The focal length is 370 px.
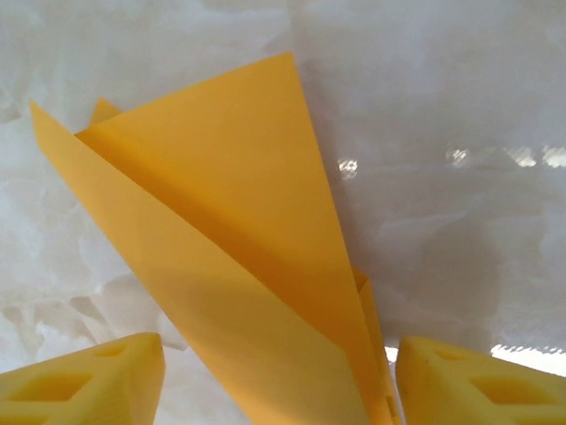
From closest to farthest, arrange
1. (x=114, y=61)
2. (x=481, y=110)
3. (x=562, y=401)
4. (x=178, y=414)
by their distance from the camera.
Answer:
(x=562, y=401) → (x=481, y=110) → (x=114, y=61) → (x=178, y=414)

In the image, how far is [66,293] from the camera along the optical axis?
129 mm

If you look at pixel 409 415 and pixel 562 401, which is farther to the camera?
pixel 409 415

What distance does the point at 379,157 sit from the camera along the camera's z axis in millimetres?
93

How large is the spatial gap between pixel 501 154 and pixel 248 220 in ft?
0.207

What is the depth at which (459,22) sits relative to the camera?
0.082m

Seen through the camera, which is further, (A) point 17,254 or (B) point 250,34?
(A) point 17,254

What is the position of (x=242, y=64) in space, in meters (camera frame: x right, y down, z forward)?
(-0.011, -0.039, 0.097)

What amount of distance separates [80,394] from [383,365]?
0.229ft

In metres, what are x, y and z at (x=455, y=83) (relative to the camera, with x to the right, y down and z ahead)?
(0.040, -0.030, 0.085)

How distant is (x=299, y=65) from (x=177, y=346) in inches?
3.74

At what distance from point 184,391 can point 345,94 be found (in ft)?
0.356

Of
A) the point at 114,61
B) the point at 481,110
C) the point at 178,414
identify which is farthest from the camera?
the point at 178,414

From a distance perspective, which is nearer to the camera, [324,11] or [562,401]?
[562,401]

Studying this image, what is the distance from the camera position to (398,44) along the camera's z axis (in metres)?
0.086

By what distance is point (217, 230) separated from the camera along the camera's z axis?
0.101 m

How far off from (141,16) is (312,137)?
2.33 inches

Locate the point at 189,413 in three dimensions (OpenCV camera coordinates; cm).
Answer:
(-3.2, 7.0, 12.6)

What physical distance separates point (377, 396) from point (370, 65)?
0.080 meters

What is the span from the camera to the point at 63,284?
5.07 inches

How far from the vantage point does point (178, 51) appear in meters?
0.100

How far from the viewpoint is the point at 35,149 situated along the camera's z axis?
119 mm

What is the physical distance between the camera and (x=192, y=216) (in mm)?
103
